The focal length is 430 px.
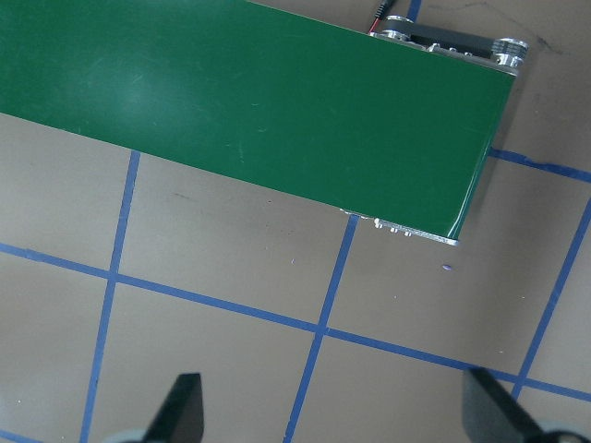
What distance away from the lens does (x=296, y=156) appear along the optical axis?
38.2 cm

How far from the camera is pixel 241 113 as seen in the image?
37.8 cm

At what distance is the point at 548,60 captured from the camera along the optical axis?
0.43 m

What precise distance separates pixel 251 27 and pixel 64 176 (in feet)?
0.87

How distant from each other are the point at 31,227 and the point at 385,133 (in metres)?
0.40

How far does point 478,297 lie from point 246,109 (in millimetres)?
323

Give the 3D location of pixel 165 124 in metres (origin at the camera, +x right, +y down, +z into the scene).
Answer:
(-0.119, -0.087, 0.382)

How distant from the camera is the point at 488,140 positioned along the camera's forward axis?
14.85 inches

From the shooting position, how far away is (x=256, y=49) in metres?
0.37

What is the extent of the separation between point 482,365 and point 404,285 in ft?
0.44

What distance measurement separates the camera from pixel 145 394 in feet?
1.69

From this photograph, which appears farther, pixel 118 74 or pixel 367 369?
pixel 367 369

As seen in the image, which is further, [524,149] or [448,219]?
[524,149]

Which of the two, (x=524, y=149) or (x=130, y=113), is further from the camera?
(x=524, y=149)

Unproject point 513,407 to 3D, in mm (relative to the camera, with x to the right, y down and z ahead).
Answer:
(60, 52, 118)

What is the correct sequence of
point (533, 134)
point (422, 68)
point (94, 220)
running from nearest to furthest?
1. point (422, 68)
2. point (533, 134)
3. point (94, 220)

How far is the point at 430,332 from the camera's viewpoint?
0.48 m

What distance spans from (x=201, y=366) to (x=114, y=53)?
0.35 m

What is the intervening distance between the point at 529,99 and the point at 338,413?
1.335 feet

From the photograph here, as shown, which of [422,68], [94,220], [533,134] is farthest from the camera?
[94,220]

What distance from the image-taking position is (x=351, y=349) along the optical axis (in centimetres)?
49.2

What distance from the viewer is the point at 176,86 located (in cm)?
37.7

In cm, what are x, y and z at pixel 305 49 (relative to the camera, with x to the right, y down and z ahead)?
(0.5, -14.8, 36.8)
